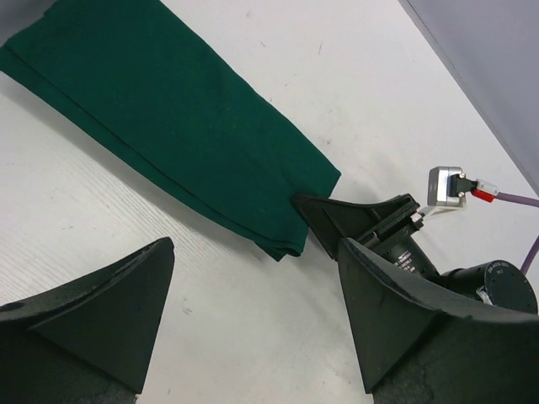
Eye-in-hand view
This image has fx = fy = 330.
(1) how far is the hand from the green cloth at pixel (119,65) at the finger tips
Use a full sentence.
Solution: The Euclidean distance from the gripper fingertips to the green cloth at pixel (119,65) is 27.4 centimetres.
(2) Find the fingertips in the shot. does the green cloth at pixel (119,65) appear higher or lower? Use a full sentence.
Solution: In the shot, the green cloth at pixel (119,65) appears higher than the fingertips.
